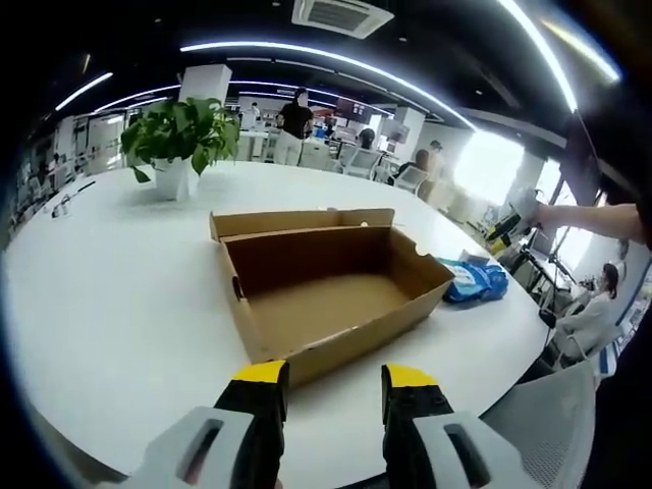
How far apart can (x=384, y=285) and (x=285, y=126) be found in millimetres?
2585

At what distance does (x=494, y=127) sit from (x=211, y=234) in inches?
210.57

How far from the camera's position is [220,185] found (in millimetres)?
575

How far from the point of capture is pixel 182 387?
0.499 ft

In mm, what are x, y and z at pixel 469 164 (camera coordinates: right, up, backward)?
(3028, 2270, -3793)

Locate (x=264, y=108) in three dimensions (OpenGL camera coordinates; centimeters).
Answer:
(-181.7, 400.2, -421.6)

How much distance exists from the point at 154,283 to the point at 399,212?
781 millimetres

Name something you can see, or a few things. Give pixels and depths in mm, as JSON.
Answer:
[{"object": "shoe box", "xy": [326, 285], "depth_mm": 339}, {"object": "blue packs", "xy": [474, 279], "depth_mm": 420}, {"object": "potted plant", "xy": [183, 138], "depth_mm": 338}]

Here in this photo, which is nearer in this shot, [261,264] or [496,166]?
[261,264]

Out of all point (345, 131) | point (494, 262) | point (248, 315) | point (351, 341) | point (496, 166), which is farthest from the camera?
point (496, 166)

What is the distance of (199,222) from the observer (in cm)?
38.9

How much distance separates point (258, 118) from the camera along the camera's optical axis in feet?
12.40

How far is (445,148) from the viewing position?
4.21 metres

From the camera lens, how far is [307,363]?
0.559 feet

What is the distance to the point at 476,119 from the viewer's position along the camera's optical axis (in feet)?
10.44

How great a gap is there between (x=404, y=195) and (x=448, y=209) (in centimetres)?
365.6

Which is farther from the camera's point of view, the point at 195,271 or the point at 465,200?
the point at 465,200

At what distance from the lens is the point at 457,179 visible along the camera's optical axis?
411.2cm
